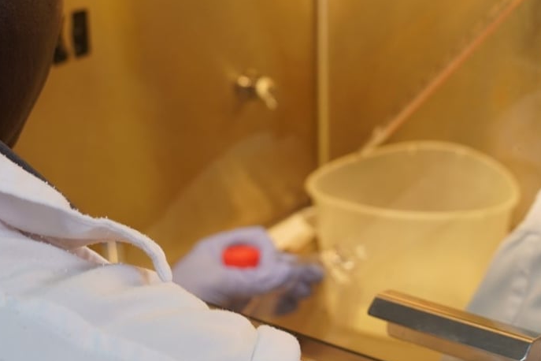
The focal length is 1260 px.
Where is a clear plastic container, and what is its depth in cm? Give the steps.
Location: (409, 225)
Edge pixels: (324, 264), (513, 176)
Span in the image = √((513 − 324)² + (264 − 176)²) = 208 px
Real span ≈ 18.2 cm
Depth = focal length × real span / span in the image = 1260 × 18.2 / 208 = 110.2 cm
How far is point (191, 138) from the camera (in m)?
1.20
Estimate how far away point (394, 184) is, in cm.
123.1
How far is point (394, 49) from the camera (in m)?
1.24
